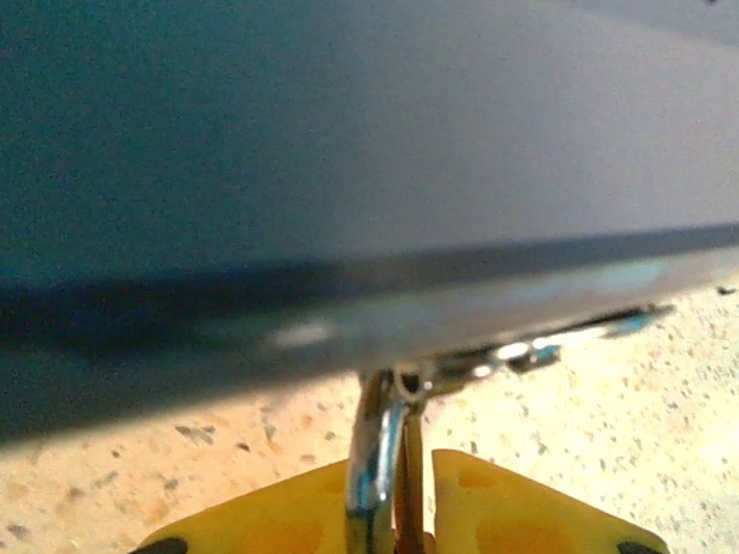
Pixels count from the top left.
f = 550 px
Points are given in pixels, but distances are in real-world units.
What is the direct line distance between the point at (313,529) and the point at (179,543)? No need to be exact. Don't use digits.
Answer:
Sixteen millimetres.
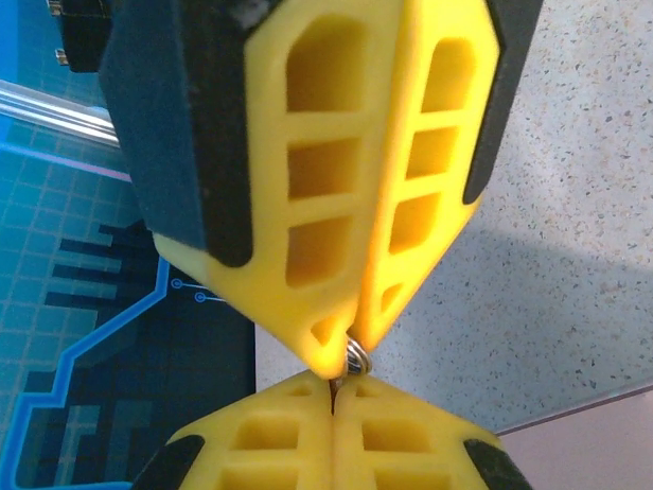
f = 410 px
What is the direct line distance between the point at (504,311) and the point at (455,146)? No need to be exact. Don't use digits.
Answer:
Two hundred fifty-nine millimetres.
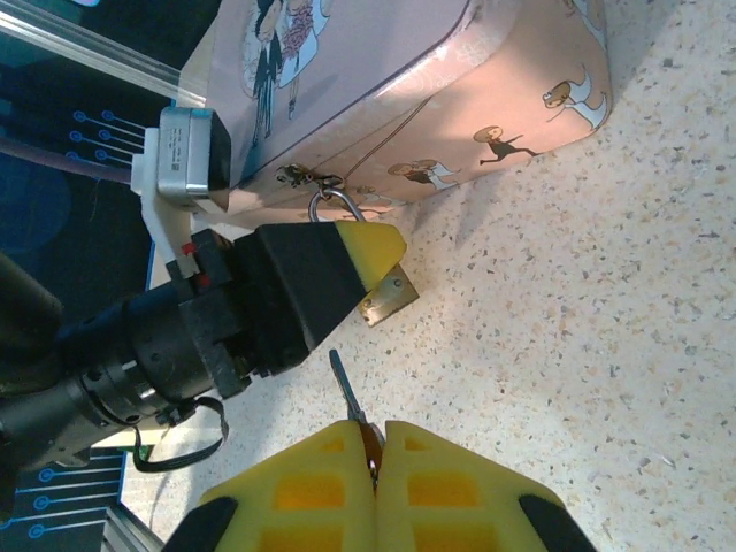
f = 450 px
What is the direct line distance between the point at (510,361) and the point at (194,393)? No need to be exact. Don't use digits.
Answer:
One hundred forty-three millimetres.
